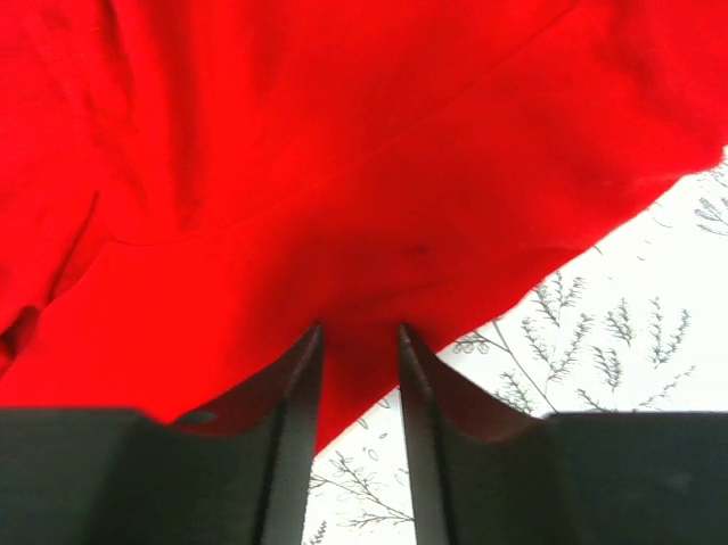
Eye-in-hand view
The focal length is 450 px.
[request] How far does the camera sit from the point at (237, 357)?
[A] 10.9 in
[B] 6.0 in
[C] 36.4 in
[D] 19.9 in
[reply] B
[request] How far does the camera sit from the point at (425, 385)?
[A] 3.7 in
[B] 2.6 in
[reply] A
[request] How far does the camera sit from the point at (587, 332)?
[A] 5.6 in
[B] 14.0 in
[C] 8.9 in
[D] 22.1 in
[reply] A
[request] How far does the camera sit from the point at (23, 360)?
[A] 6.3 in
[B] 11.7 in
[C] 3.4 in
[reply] A
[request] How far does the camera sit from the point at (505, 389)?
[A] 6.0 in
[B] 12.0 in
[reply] A
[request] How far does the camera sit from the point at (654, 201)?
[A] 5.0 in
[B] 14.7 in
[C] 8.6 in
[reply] A
